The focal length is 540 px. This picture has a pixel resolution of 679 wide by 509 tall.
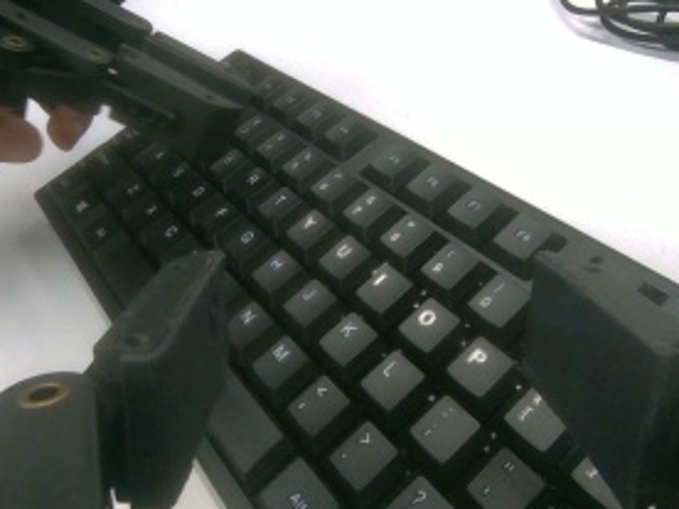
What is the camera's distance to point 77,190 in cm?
24.0

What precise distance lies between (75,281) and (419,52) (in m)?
0.200

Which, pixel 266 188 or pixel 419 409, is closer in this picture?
pixel 419 409

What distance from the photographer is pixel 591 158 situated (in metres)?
0.207

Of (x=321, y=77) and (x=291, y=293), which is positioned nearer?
(x=291, y=293)

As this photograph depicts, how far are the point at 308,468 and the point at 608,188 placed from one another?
5.69 inches

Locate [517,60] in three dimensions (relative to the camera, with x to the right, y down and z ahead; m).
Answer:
(0.084, -0.092, 0.254)

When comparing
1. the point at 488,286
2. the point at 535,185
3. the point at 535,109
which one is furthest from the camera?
the point at 535,109

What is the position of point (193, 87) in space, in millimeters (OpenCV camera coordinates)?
(-50, -57, 180)

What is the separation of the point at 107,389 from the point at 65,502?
0.063 feet

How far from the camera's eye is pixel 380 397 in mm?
144

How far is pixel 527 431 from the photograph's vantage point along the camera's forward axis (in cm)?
13.0

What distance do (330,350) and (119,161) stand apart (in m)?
0.151

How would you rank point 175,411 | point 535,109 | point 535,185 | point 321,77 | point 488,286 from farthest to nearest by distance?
point 321,77, point 535,109, point 535,185, point 488,286, point 175,411

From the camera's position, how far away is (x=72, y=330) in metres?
0.213

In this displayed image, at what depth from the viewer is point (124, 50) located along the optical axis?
0.578ft

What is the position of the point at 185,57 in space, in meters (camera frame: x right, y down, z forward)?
(-0.056, -0.071, 0.192)

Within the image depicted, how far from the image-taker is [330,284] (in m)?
0.175

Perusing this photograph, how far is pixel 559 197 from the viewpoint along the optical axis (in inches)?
7.82

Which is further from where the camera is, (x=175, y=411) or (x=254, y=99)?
(x=254, y=99)

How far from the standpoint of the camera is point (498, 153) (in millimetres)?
219

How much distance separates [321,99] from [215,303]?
0.163 metres

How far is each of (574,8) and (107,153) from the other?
0.766ft
